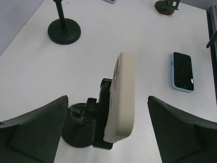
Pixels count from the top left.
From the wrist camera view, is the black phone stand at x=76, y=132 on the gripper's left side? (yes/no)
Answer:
Yes.
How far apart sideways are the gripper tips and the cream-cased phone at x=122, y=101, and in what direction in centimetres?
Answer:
Right: 1.2cm.
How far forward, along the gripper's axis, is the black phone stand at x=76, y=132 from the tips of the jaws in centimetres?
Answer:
Around 3.1cm.
